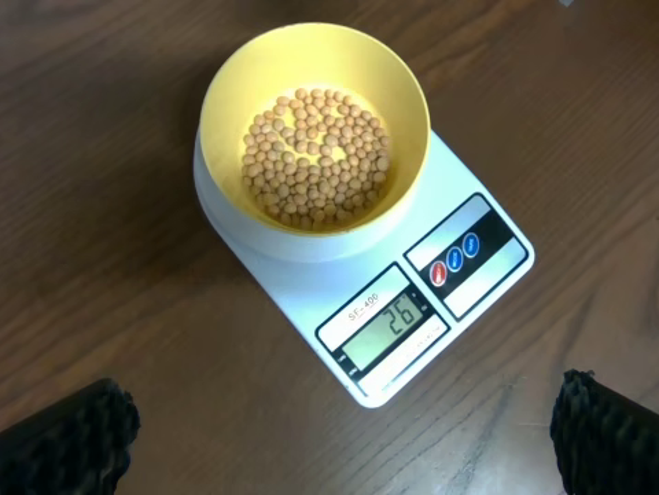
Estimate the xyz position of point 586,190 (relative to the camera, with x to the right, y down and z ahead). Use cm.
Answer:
(18.6, -4.1, 31.4)

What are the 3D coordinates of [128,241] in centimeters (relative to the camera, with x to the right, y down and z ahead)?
(-13.3, -0.4, 30.1)

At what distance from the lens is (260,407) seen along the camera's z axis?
28.0cm

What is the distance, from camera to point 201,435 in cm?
27.6

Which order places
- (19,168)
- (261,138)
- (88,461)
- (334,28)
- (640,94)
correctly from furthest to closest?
(640,94) > (19,168) > (261,138) > (334,28) > (88,461)

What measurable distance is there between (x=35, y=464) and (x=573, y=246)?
32.1 centimetres

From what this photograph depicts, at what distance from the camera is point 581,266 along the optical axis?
0.990 ft

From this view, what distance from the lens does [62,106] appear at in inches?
12.64

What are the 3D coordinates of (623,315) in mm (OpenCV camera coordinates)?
(202, 47, 295)

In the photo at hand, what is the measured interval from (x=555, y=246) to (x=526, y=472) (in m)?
0.149

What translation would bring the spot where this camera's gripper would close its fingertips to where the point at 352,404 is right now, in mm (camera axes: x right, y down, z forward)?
(12, 65, 186)

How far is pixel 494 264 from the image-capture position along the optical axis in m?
0.285

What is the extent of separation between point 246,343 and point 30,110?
225 mm

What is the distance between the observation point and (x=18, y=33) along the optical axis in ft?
1.093

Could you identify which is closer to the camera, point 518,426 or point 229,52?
point 518,426

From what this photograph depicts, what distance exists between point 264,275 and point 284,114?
9.9cm

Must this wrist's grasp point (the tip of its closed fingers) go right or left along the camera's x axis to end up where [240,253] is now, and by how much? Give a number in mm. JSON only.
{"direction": "left", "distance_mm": 58}

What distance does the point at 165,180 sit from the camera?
1.018ft

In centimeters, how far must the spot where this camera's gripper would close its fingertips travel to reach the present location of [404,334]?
18.5

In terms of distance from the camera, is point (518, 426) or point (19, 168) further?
point (19, 168)

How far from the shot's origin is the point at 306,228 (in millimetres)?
257

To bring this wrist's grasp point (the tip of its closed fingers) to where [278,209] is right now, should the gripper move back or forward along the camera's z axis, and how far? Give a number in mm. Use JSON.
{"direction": "forward", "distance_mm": 163}

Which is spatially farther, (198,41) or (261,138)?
(198,41)

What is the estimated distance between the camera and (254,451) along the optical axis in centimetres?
27.4

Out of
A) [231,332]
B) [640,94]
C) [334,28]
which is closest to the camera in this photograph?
[334,28]

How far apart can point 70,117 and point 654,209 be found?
0.423 meters

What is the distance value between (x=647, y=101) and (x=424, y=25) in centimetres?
18.1
